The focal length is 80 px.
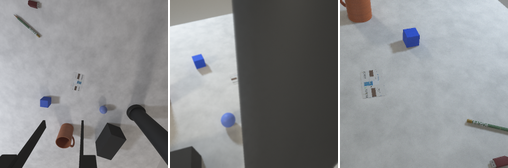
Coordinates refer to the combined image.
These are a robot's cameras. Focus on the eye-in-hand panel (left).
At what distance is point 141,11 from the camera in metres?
0.30

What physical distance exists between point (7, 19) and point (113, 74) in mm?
499

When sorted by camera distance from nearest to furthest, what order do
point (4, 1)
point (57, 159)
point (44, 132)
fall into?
point (4, 1), point (44, 132), point (57, 159)

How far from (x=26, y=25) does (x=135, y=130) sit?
0.74 metres

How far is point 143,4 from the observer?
0.30 m

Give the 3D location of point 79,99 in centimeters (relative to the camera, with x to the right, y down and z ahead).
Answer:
(-2.6, 7.9, 41.1)

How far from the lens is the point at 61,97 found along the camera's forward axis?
40.9 centimetres

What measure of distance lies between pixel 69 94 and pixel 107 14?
1.248 feet

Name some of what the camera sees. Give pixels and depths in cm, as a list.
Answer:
- box (110, 141): 38.8 cm
- pencil (27, 26): 31.7 cm
- ball (103, 109): 38.4 cm
- plug (33, 4): 29.7 cm
- mug (67, 133): 39.2 cm
- block (45, 102): 37.6 cm

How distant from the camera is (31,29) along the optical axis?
0.32 m

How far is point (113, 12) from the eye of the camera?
30.5 centimetres

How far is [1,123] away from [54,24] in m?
0.61

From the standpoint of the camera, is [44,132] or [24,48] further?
[44,132]

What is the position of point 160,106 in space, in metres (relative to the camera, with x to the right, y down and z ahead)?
(0.401, 0.117, 0.413)

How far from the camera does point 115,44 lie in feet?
1.10

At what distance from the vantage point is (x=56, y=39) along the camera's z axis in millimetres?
336

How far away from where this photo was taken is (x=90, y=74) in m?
0.37

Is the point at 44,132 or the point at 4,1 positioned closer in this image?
the point at 4,1
